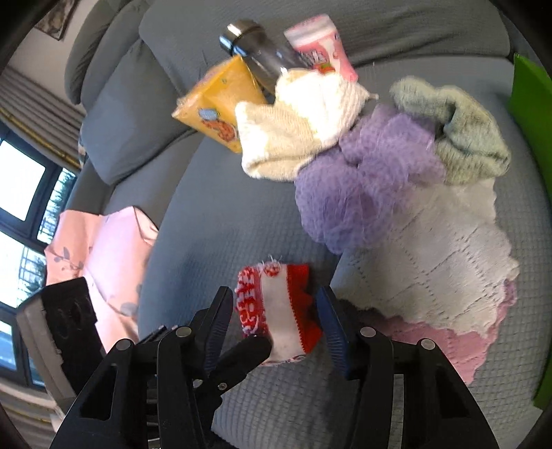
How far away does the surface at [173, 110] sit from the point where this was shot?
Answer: I'd estimate 38.5cm.
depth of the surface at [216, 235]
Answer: The depth is 23.6cm.
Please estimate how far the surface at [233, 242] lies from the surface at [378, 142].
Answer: My estimate is 16.1cm.
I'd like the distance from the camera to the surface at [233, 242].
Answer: It's 21.5cm away.
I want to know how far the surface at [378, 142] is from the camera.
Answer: I'd estimate 11.1cm.
